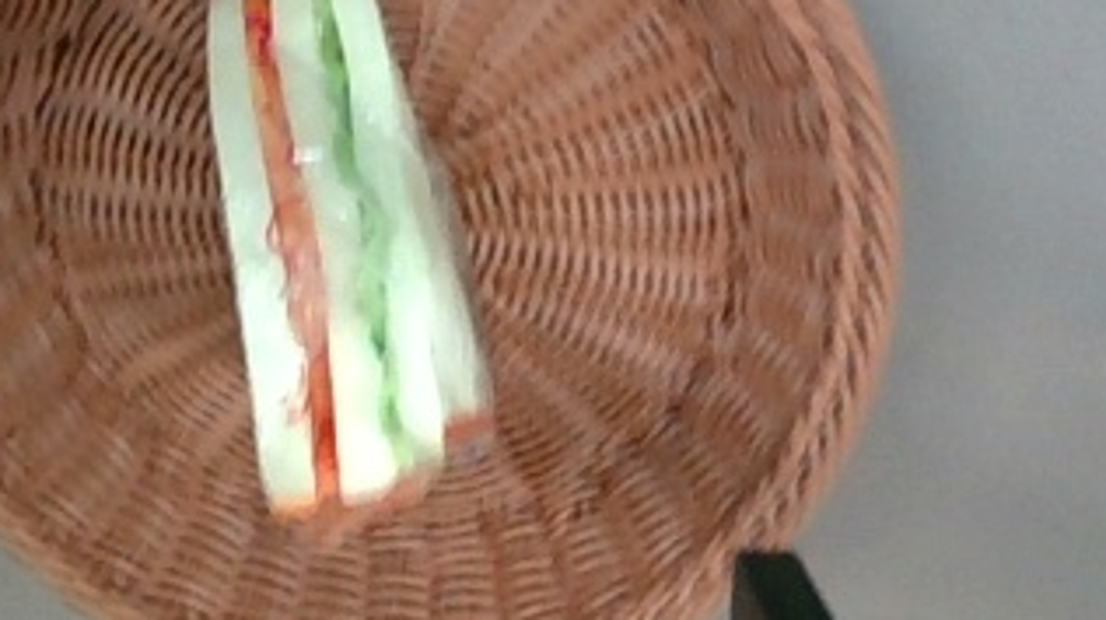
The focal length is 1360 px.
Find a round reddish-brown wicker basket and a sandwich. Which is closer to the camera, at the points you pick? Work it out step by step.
Round reddish-brown wicker basket: at (631, 50), depth ≈ 40.4 cm
Sandwich: at (365, 380), depth ≈ 32.0 cm
Depths: 32.0 < 40.4
Closer to the camera: sandwich
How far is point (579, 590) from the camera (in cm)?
41.9
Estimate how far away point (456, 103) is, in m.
0.408
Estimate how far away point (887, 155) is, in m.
0.360
